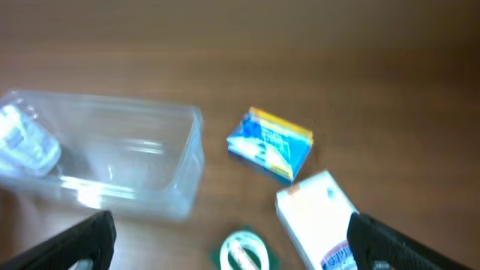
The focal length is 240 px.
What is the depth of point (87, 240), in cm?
7.6
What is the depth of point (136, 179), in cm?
37.9
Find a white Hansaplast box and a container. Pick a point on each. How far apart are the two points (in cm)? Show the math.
White Hansaplast box: pixel (316, 208), depth ≈ 30.0 cm
Container: pixel (127, 169), depth ≈ 39.0 cm
Difference across the image ≈ 27.6 cm
Depth difference = 39.0 - 30.0 = 9.0 cm
Distance = √(difference across the image² + depth difference²) = √(27.6² + 9.0²) = 29.0 cm
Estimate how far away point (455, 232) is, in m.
0.31
